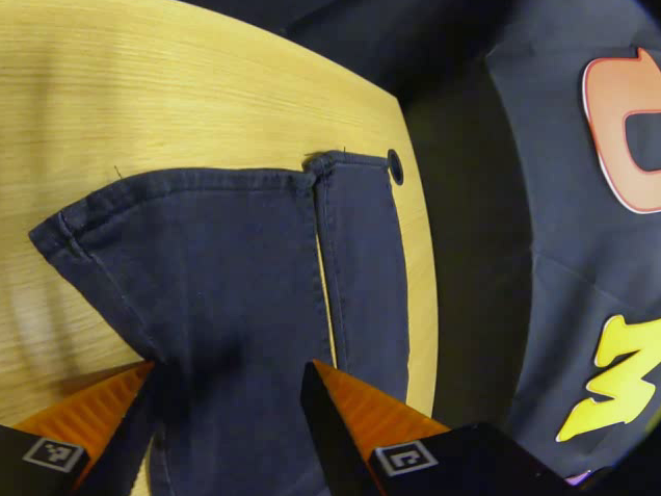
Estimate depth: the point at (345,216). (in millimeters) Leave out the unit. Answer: 291
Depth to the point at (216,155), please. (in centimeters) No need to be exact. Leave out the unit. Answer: 18
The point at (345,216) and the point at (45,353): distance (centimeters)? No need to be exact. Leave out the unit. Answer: 25
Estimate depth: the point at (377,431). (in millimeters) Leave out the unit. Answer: 88
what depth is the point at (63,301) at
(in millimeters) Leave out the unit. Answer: 104
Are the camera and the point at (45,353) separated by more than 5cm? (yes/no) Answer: yes
